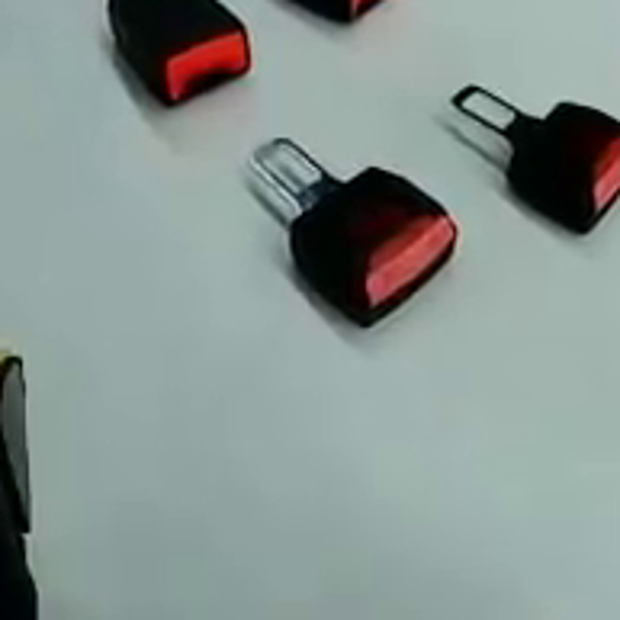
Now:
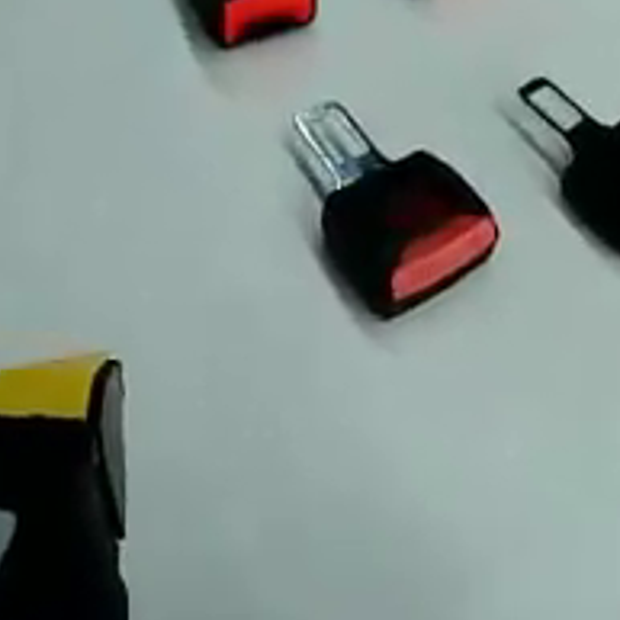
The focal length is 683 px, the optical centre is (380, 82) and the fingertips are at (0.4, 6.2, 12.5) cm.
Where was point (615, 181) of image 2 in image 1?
[556, 167]
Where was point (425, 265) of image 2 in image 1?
[393, 268]
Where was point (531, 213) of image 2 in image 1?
[483, 208]
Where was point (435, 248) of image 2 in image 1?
[400, 252]
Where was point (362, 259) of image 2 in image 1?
[333, 274]
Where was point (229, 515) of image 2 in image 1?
[247, 536]
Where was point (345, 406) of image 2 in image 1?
[334, 420]
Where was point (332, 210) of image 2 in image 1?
[298, 236]
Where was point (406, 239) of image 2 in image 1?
[371, 247]
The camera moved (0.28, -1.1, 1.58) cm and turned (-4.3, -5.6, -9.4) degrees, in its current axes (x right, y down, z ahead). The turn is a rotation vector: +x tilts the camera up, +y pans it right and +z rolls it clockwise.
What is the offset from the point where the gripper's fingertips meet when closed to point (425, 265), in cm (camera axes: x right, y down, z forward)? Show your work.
Same point in image 1: (393, 268)
Lens distortion: small
Without the rotation = (393, 268) rotated by (4.3, 5.6, 9.4) degrees = (433, 220)
Shift in y = 220 - 265 = -45 px
Pixels from centre = 220 - 82 = 138 px
Depth = (focal length · move down - pixels from centre · move ahead) / shift = (683 · (-1.1) - 138 · 1.58) / (-45) = (-751.3 - 218.04) / (-45) = -969.34 / (-45) = 21.5 cm
Right of the camera ≈ 1.5 cm
Down from the camera ≈ 5.9 cm
Offset = (right, down, depth) - fingertips = (1.5, 5.9, 21.5) - (0.4, 6.2, 12.5) = (1.1, -0.3, 9.0) cm
Between the fingers? no
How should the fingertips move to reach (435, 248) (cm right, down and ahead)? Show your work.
Same point in image 1: (400, 252)
Lens distortion: small
Without the rotation = (400, 252) rotated by (4.3, 5.6, 9.4) degrees = (442, 206)
Shift in y = 206 - 248 = -42 px
Pixels from centre = 206 - 82 = 124 px
Depth = (focal length · move down - pixels from centre · move ahead) / shift = (683 · (-1.1) - 124 · 1.58) / (-42) = (-751.3 - 195.92) / (-42) = -947.22 / (-42) = 22.6 cm
Right of the camera = (x - centre x) · depth / focal length = (435 - 380) · 22.6 / 683 = 1.8 cm
Down from the camera = (y - centre y) · depth / focal length = (248 - 82) · 22.6 / 683 = 5.5 cm
Offset = (right, down, depth) - fingertips = (1.8, 5.5, 22.6) - (0.4, 6.2, 12.5) = (1.4, -0.7, 10.1) cm
Between the fingers? no
